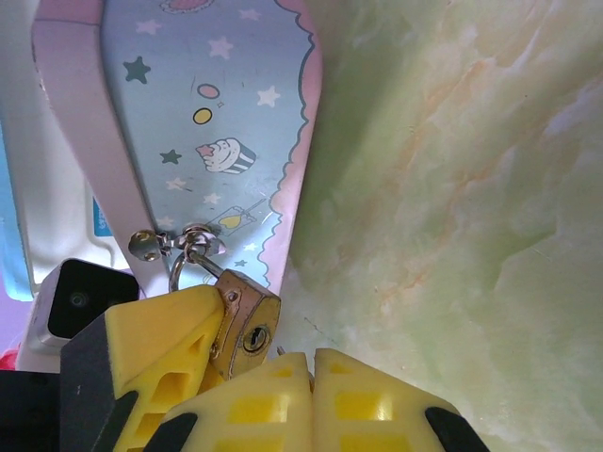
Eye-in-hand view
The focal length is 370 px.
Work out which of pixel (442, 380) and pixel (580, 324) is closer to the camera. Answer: pixel (580, 324)
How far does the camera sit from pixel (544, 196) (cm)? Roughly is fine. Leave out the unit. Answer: 10
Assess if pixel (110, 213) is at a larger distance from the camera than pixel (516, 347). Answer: Yes.
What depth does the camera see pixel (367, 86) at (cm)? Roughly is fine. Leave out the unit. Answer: 17
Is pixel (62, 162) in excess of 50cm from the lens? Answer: No.
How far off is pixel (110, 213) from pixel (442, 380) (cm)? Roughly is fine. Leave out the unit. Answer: 14
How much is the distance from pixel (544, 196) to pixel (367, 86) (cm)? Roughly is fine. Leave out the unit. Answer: 10
